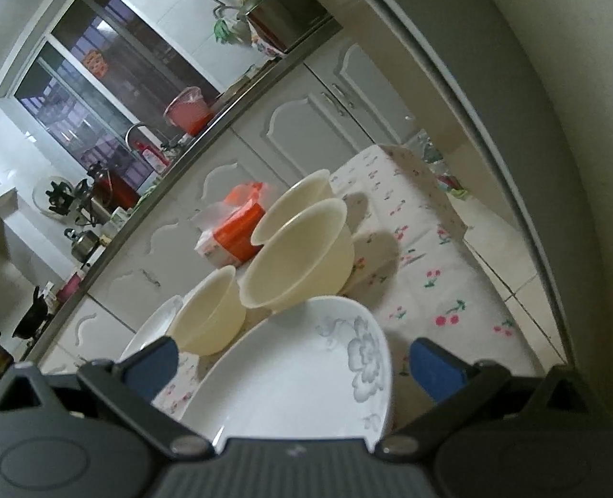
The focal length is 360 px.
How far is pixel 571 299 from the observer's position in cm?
19.5

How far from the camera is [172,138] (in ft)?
5.857

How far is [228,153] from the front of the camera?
1315mm

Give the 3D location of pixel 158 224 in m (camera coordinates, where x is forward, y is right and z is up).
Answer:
(1.424, -0.625, 0.106)

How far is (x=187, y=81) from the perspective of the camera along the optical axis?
1680mm

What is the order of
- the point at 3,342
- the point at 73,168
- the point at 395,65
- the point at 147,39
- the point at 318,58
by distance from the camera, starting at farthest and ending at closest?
1. the point at 73,168
2. the point at 147,39
3. the point at 3,342
4. the point at 318,58
5. the point at 395,65

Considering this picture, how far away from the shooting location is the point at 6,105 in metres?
1.539

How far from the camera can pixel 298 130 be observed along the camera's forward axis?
129.1 centimetres

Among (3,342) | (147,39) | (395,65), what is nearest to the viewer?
(395,65)

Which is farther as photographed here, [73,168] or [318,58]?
[73,168]

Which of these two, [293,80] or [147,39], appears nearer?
[293,80]

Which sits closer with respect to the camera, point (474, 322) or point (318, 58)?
point (474, 322)

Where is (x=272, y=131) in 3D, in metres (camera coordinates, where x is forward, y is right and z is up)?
(1.288, -0.126, 0.440)

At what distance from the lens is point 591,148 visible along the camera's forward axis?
0.124 metres

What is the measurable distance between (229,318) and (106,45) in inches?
79.68

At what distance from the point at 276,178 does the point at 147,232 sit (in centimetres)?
60.4

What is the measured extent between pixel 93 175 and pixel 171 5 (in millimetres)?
984

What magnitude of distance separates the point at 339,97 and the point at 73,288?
1.593 m

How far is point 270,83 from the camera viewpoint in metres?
1.208

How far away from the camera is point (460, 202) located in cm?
109.0

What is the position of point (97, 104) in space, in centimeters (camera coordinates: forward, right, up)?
(168.3, -119.1, 83.8)

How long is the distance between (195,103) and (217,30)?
383mm

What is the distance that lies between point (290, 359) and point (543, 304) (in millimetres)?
673
